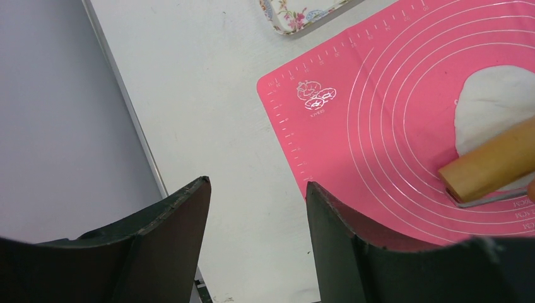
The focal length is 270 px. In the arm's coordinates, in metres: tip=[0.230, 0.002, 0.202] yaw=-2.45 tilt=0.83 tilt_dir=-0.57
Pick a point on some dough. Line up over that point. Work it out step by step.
Dough: pixel (496, 98)
Where the gripper would land: (315, 153)
Offset right in the image ≈ 0.178 m
Offset up in the image ≈ 0.062 m
Image right, in the arm's axes = (cos(yaw), sin(yaw)) = (cos(-2.45), sin(-2.45)) = (-0.770, -0.638)
Image up, in the arm's axes = (-sin(yaw), cos(yaw)) = (0.638, -0.770)
Move = offset right * image right + offset up * image up = 0.178 * (-0.770, -0.638) + 0.062 * (0.638, -0.770) = (-0.098, -0.161) m
Target = tip + move = (0.230, 0.002) + (-0.098, -0.161) = (0.132, -0.159) m
Distance to move = sqrt((-0.098)^2 + (-0.161)^2) = 0.188 m
Already lined up (within 0.02 m)? 0.188 >= 0.02, so no
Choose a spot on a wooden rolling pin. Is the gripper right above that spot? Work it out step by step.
Wooden rolling pin: pixel (500, 161)
Where the gripper would land: (315, 153)
Offset right in the image ≈ 0.172 m
Offset up in the image ≈ 0.003 m
Image right, in the arm's axes = (cos(yaw), sin(yaw)) = (cos(-2.45), sin(-2.45)) = (-0.770, -0.638)
Image up, in the arm's axes = (-sin(yaw), cos(yaw)) = (0.638, -0.770)
Move = offset right * image right + offset up * image up = 0.172 * (-0.770, -0.638) + 0.003 * (0.638, -0.770) = (-0.131, -0.112) m
Target = tip + move = (0.230, 0.002) + (-0.131, -0.112) = (0.099, -0.110) m
Distance to move = sqrt((-0.131)^2 + (-0.112)^2) = 0.172 m
Lined up (within 0.02 m)? 0.172 >= 0.02, so no
